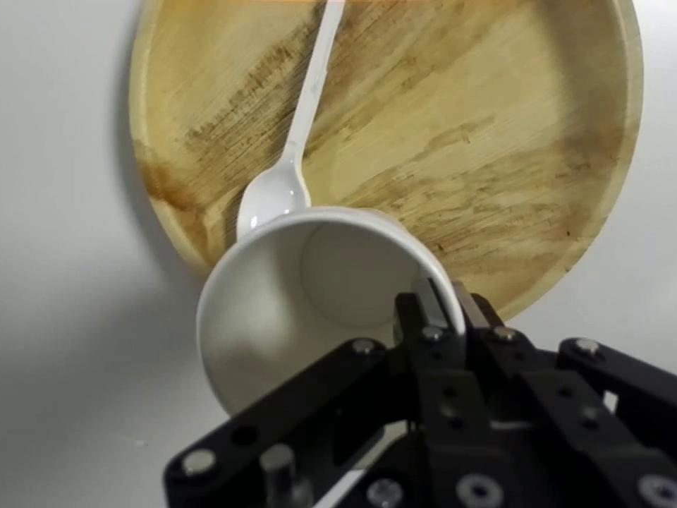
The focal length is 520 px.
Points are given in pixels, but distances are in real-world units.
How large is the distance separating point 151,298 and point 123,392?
7.4 cm

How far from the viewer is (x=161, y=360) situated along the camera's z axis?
35.5 cm

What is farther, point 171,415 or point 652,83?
point 171,415

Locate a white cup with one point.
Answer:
[266, 303]

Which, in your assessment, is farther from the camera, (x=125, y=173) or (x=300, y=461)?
(x=125, y=173)

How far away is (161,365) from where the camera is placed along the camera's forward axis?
35.6cm

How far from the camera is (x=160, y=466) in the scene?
14.88 inches

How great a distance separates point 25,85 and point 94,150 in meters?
0.051

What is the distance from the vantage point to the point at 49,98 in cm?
30.9

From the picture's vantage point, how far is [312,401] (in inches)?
4.03

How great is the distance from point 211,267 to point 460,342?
0.192 m

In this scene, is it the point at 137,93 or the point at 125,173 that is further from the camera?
the point at 125,173

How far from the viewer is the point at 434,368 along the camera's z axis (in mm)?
110

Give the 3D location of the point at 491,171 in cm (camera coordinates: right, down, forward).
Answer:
(8.2, -4.5, 27.7)

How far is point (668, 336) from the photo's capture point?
1.147ft

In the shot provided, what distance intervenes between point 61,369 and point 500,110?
0.325 metres

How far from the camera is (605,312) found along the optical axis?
0.344 meters

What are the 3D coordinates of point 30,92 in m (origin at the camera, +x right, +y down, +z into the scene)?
(-0.179, -0.094, 0.308)
